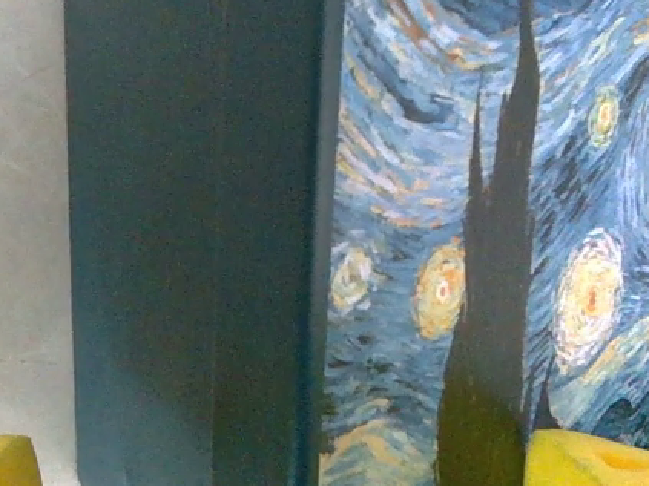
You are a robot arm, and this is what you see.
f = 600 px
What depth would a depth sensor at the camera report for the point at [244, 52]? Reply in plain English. Maybe 6.4 centimeters.
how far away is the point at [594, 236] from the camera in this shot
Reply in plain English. I'd estimate 9.5 centimeters.
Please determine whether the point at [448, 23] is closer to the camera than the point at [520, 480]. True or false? true
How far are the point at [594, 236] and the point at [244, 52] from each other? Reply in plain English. roughly 6.2 centimeters
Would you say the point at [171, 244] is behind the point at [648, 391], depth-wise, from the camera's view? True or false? false
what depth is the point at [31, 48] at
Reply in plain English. It's about 10.5 centimeters away.
